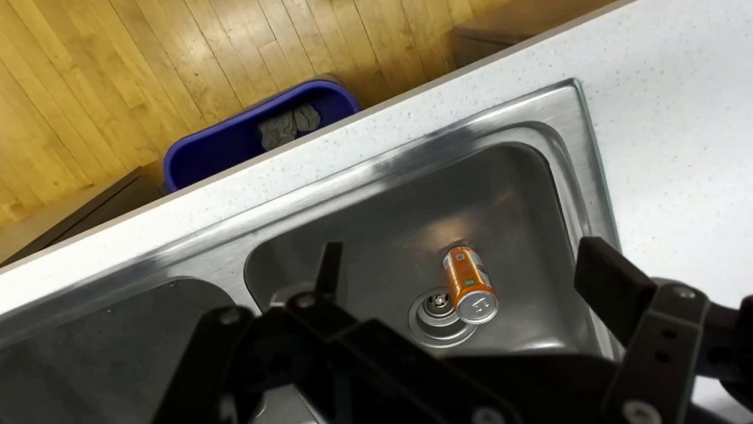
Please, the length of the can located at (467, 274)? Roughly 11.7 cm at its longest.
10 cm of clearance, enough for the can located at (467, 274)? yes
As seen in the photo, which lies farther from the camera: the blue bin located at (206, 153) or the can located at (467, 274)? The blue bin, it's more distant.
